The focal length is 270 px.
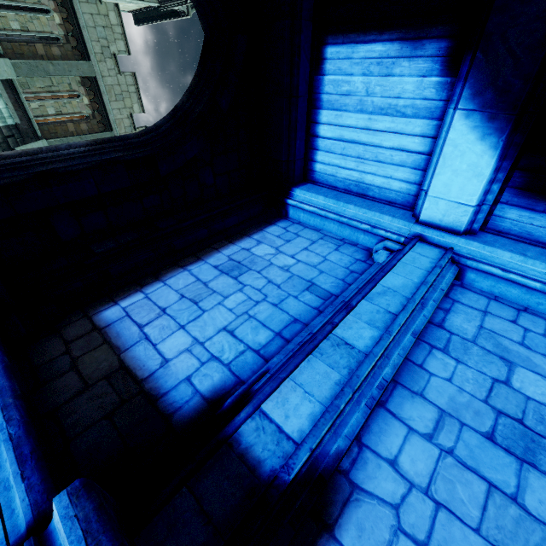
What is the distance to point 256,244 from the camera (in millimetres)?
4719

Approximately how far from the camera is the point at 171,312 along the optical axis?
341cm

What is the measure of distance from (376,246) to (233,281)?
7.73ft

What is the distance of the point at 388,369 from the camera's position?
251cm

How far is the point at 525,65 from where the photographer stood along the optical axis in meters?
2.76

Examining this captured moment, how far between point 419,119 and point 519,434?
399 cm

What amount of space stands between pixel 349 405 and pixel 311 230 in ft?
11.5

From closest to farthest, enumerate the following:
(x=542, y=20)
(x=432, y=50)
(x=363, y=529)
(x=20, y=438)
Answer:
1. (x=363, y=529)
2. (x=20, y=438)
3. (x=542, y=20)
4. (x=432, y=50)

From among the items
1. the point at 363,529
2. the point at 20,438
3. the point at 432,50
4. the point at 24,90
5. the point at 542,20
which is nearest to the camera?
the point at 363,529

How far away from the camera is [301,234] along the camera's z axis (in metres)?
5.04

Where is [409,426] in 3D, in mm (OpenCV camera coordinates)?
(1159, 1305, 2326)

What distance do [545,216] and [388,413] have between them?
3399 mm

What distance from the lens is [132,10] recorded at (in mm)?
18844

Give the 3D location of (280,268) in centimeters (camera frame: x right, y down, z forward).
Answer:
(11, -7, 415)

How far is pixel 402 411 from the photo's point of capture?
2416 millimetres

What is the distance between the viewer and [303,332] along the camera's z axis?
306 cm

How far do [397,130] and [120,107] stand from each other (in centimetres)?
1716

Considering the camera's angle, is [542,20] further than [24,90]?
No

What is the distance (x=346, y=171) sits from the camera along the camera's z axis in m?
5.12

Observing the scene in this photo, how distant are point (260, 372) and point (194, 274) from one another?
1978mm

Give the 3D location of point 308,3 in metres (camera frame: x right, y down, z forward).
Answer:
(0.54, -4.09, 4.14)

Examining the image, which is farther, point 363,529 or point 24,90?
point 24,90
